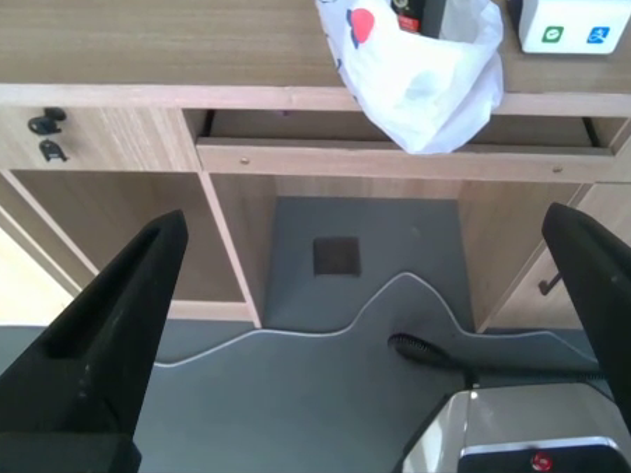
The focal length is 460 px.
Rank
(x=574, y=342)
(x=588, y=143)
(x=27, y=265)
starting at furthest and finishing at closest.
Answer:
(x=574, y=342) → (x=27, y=265) → (x=588, y=143)

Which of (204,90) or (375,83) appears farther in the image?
(204,90)

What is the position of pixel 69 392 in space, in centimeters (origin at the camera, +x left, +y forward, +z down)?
(4.1, 7.5, 2.6)

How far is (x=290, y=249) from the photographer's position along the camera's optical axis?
1187mm

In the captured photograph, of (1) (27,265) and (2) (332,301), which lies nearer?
(1) (27,265)

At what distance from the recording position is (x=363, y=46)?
0.373m

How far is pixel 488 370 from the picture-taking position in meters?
1.013

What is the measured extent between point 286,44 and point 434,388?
31.13 inches

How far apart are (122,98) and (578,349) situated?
1056 millimetres

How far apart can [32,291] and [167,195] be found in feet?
1.237

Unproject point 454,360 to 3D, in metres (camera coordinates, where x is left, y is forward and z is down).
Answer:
(-0.310, 1.027, 0.281)

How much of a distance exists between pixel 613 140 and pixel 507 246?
37.2cm

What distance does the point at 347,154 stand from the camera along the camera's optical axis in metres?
0.564

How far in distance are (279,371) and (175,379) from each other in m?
0.233

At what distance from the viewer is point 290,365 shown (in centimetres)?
103.1

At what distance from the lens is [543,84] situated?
461 mm

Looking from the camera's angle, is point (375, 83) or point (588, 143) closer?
point (375, 83)

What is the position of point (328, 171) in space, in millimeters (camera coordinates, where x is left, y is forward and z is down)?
(-14, 584, -82)

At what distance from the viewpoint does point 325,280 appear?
3.743 ft

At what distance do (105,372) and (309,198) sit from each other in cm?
118.5

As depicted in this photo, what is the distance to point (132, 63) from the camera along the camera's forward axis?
49.2 cm

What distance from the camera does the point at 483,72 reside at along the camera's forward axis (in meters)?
0.434

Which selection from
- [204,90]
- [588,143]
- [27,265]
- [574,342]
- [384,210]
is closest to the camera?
[204,90]
